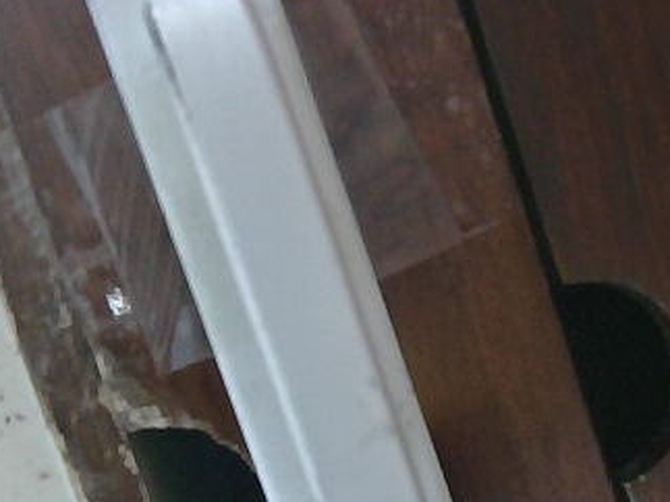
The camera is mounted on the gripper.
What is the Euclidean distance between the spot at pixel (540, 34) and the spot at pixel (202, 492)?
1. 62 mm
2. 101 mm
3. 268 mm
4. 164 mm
2
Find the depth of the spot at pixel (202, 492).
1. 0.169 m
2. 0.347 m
1
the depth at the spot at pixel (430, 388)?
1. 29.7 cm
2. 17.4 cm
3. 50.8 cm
2
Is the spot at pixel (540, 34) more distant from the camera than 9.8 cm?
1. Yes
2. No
1
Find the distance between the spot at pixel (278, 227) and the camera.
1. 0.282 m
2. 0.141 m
2
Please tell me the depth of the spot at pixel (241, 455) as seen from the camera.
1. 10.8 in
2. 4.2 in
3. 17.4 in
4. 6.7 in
4
